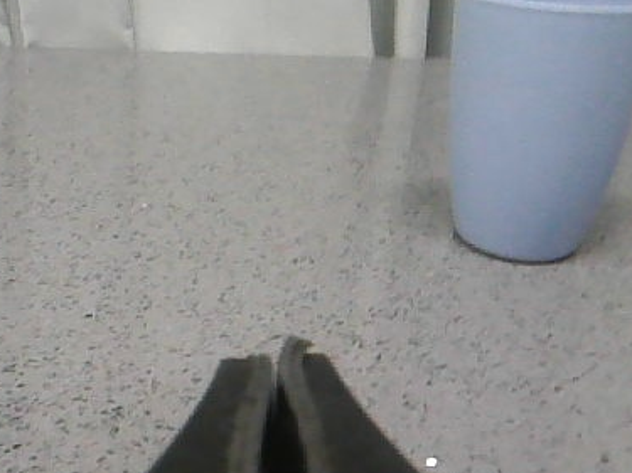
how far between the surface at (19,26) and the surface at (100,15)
0.064 m

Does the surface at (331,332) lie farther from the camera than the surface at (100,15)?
No

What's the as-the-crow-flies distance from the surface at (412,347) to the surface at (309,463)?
0.204 m

